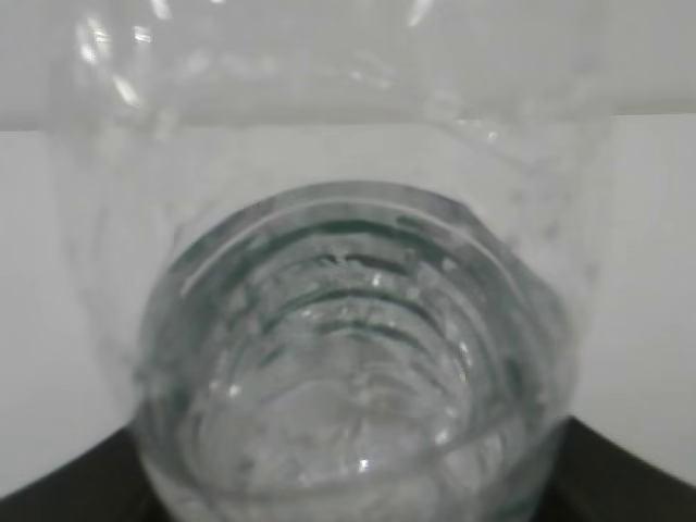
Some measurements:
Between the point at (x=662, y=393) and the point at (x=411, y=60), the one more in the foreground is the point at (x=662, y=393).
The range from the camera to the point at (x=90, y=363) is 199 mm.
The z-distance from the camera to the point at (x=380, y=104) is 361 mm.
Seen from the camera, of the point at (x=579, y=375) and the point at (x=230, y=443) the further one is the point at (x=579, y=375).
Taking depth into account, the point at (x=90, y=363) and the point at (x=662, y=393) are 196 mm apart.
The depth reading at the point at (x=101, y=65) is 366 mm.
